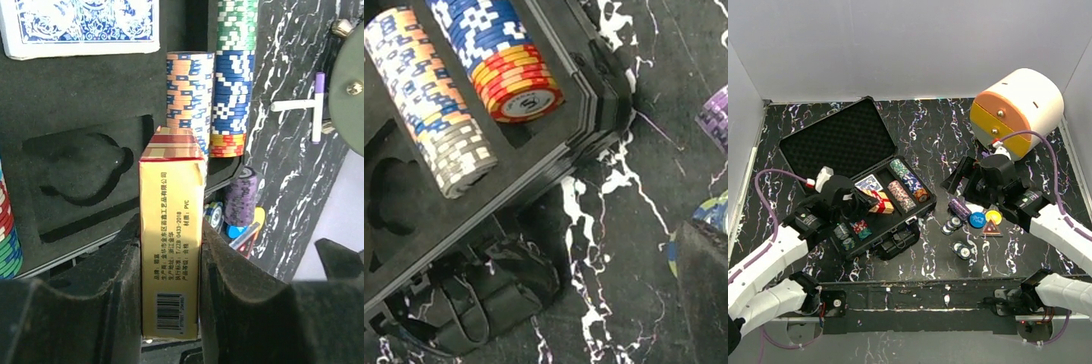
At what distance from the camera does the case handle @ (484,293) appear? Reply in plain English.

It's about 13.7 inches away.

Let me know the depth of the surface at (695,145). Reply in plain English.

I'd say 10.9 inches.

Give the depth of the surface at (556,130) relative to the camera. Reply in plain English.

Close to 10.4 inches.

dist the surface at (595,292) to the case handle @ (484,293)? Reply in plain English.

Approximately 2.8 inches.

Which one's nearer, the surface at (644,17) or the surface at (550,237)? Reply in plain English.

The surface at (644,17), I think.

